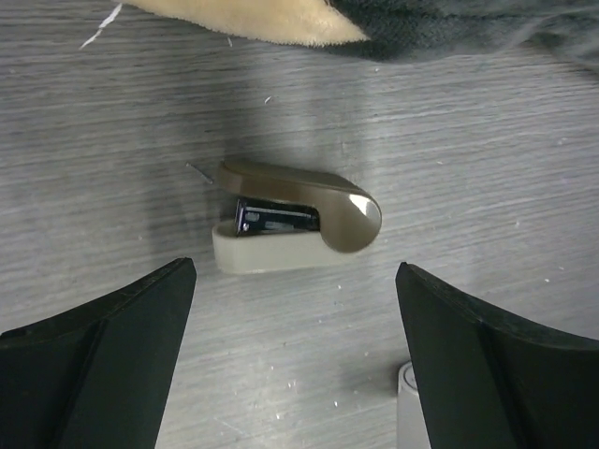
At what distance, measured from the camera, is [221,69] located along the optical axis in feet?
0.46

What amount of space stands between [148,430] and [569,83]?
232 millimetres

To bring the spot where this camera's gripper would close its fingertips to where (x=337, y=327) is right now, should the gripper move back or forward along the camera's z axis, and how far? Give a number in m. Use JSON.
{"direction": "forward", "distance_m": 0.045}

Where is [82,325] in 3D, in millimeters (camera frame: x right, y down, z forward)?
(-48, 22, 80)

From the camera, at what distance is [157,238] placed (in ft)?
0.51

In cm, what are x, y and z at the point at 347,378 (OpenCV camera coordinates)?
(2.7, 8.7, 20.9)

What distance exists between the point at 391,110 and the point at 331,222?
0.06m

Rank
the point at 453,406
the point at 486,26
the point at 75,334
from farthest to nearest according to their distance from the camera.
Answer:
the point at 486,26 → the point at 453,406 → the point at 75,334

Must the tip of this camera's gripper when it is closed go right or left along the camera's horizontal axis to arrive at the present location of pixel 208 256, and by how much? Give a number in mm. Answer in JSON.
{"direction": "left", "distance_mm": 39}

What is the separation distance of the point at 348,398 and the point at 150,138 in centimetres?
17.7

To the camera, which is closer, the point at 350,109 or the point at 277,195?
the point at 277,195

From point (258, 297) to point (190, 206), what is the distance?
2.18 inches

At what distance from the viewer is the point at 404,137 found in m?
0.17

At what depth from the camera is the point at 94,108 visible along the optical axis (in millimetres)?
133

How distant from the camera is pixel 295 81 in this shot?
0.15 metres

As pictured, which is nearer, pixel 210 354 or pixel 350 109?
pixel 350 109

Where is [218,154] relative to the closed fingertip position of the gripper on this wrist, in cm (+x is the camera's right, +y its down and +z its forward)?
(-3.1, -4.6, 0.0)

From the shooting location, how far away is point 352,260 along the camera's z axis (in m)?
0.18

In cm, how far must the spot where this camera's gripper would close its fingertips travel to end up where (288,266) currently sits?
0.3

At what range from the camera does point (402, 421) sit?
225mm

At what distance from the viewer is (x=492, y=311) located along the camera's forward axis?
0.09 m

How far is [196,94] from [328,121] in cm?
5.4

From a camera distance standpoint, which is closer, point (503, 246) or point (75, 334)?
point (75, 334)

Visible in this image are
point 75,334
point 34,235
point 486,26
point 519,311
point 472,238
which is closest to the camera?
point 75,334

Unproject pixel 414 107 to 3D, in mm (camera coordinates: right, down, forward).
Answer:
(51, -53, 163)

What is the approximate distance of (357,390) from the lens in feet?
0.70
